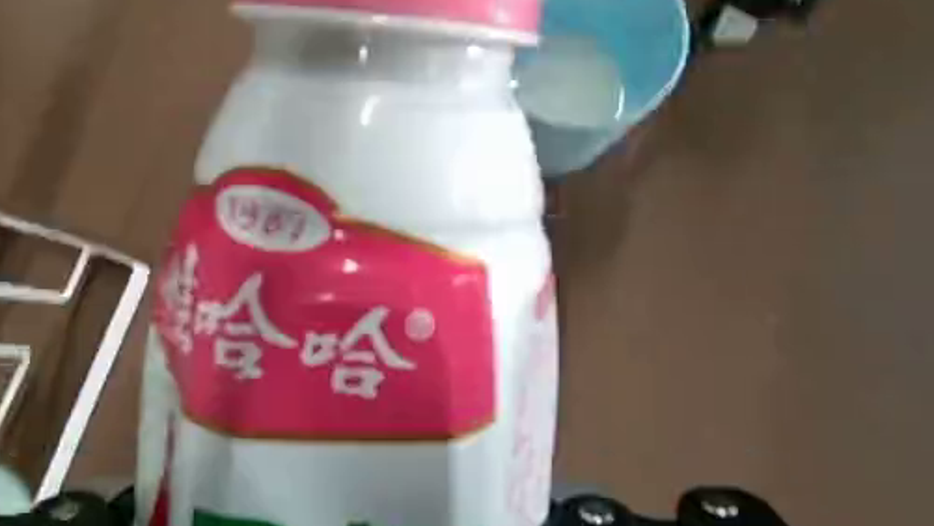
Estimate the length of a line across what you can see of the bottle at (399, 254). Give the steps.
Real size ≈ 4.5 cm
Opposite edges: (173, 242), (549, 262)
Size in the image = √((549 - 173)² + (262 - 242)²) = 377 px
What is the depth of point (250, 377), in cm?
7.8
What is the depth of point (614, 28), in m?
0.303
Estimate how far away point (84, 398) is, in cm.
30.6
